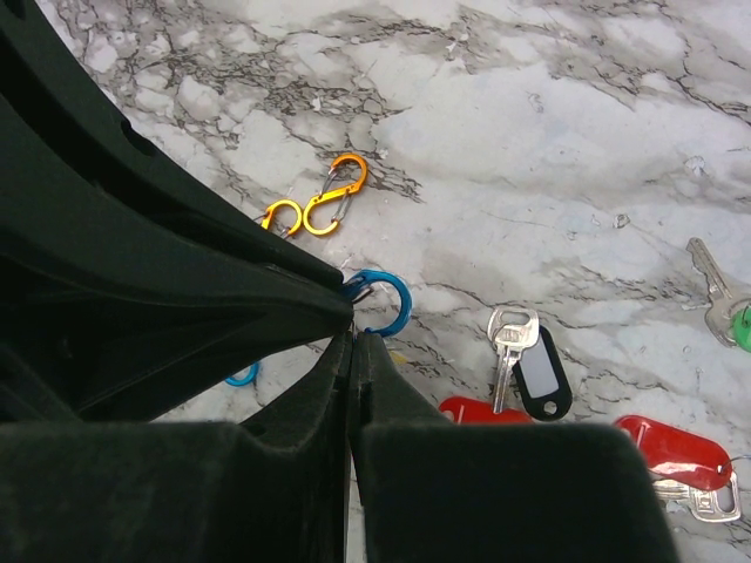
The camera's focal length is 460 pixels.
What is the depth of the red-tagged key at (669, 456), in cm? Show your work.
Physical size ≈ 2.2 cm
Edges: (663, 475), (679, 430)
Apparent size = √((679 − 663)² + (475 − 430)²) = 48 px
Distance = focal length × physical size / apparent size = 460 × 2.2 / 48 = 21.1 cm
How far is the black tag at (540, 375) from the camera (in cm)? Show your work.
Physical size ≈ 2.2 cm
Edges: (517, 383), (563, 368)
Apparent size = √((563 − 517)² + (383 − 368)²) = 48 px
Distance = focal length × physical size / apparent size = 460 × 2.2 / 48 = 21.1 cm
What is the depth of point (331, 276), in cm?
14.6
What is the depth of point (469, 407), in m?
0.226
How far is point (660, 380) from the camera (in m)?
0.214
